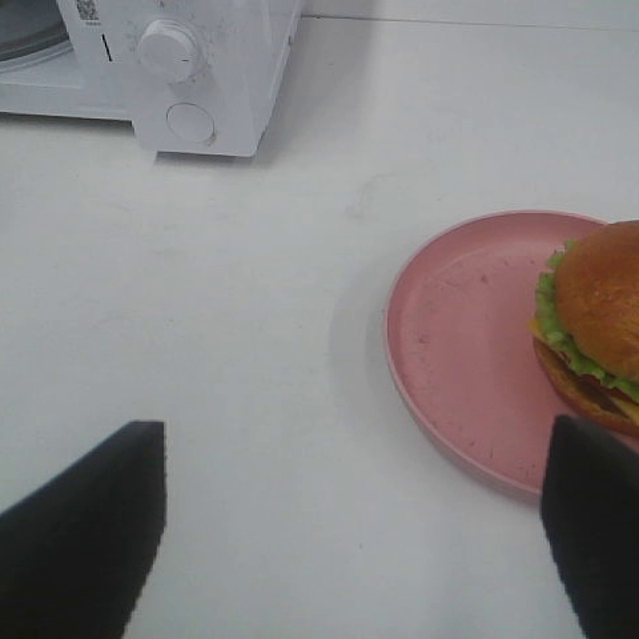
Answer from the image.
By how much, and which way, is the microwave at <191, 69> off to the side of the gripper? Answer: 102 mm to the left
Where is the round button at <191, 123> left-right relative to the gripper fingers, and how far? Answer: 114 mm to the left
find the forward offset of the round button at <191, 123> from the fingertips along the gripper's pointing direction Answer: 415 mm
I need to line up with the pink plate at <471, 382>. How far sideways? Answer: 74 mm to the right
